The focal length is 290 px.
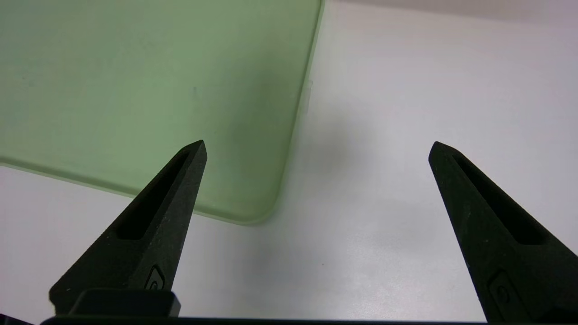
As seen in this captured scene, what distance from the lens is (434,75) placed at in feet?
0.857

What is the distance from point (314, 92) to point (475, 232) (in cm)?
20.9

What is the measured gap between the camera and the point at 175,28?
296 millimetres

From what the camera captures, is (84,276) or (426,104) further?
(426,104)

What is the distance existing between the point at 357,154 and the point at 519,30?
0.592 ft

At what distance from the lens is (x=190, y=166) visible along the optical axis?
0.101 meters

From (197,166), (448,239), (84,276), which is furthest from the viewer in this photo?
(448,239)

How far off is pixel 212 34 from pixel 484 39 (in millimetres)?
254

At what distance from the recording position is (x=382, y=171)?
258 mm

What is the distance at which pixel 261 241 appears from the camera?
0.865 feet

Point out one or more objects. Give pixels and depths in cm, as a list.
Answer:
- large light green tray (136,90): 29.4 cm

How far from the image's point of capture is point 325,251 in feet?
0.839

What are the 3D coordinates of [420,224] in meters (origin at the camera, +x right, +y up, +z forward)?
(0.110, -0.051, 0.249)

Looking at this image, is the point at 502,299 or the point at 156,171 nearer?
the point at 502,299

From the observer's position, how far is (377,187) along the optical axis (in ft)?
0.842

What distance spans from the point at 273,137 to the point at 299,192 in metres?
0.056

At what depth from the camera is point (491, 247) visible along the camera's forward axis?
0.078 meters

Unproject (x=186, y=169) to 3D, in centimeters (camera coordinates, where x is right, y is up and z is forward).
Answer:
(-3.5, -0.2, 9.7)
